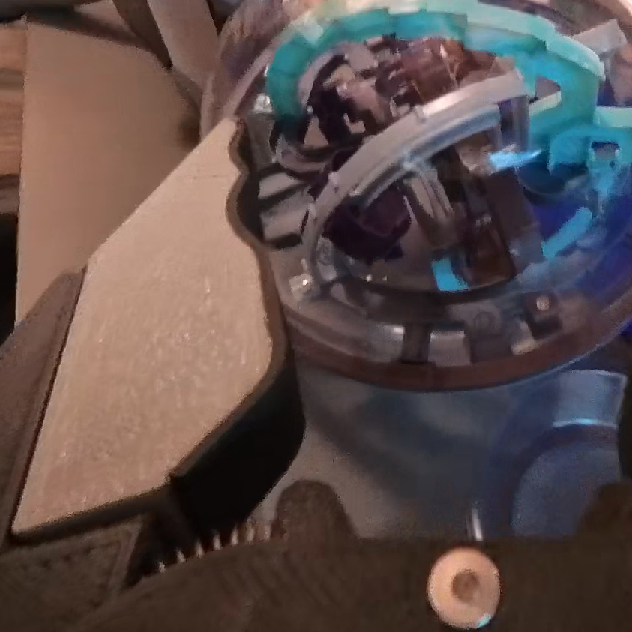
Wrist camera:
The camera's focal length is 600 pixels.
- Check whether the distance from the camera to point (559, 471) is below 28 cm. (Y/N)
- Y.
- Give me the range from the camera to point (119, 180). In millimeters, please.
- The depth is 287 mm.
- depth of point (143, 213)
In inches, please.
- Around 4.2 in.
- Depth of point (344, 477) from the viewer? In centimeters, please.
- Point (344, 477) sits about 20.0 cm away.
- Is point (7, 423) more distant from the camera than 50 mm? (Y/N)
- Y.
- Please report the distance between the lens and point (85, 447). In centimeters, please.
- Close to 7.7 cm.
